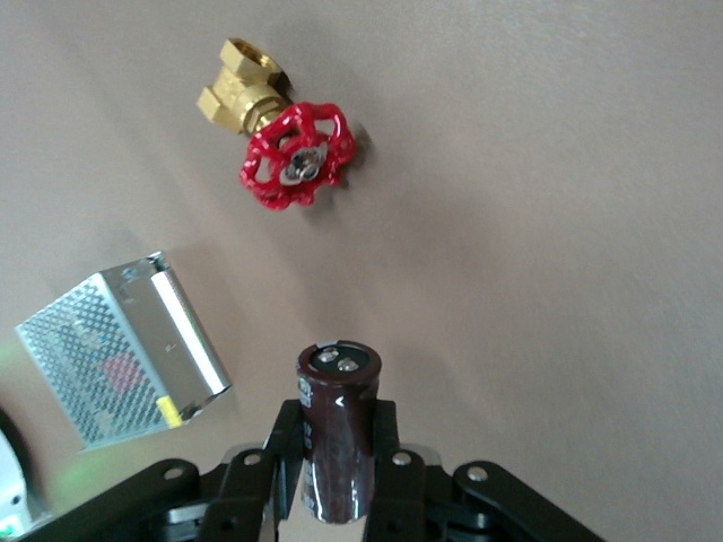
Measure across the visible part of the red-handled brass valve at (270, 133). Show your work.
Physical size: about 7.4 cm
Endpoints: (207, 87), (338, 183)
Size in pixels = sqrt((338 - 207)^2 + (183 - 87)^2) = 162 px
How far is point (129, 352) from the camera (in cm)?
24.9
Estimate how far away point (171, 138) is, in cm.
24.1
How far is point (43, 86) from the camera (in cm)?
26.8
